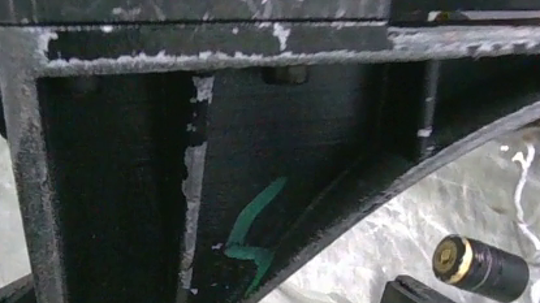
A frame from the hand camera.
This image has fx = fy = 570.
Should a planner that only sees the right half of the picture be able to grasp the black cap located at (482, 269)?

Yes

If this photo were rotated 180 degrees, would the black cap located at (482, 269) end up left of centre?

Yes

